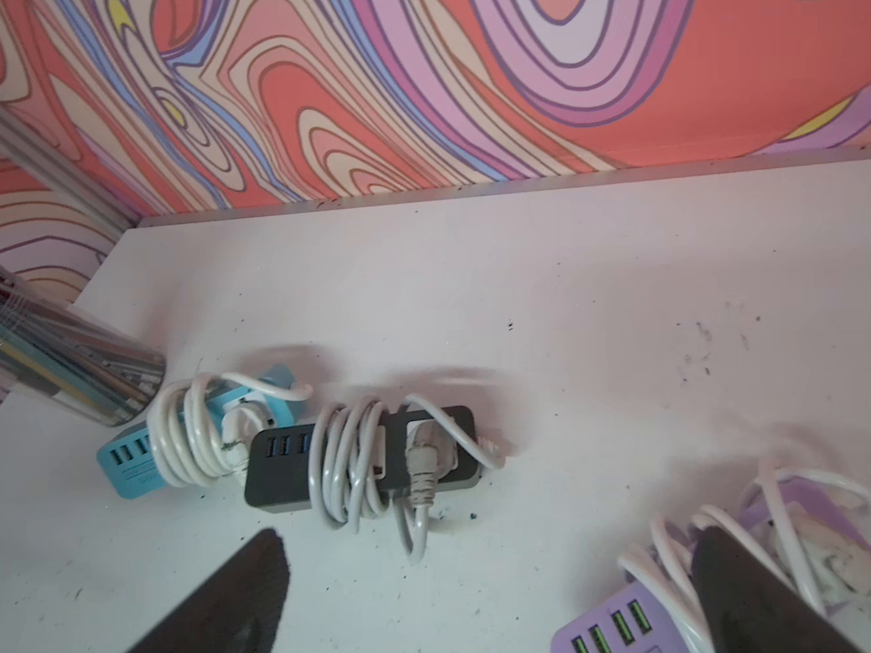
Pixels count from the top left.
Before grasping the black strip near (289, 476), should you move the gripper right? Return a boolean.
False

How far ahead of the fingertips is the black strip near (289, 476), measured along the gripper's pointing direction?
15.6 cm

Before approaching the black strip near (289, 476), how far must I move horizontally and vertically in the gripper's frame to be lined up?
Left: 13.7 cm; down: 14.5 cm

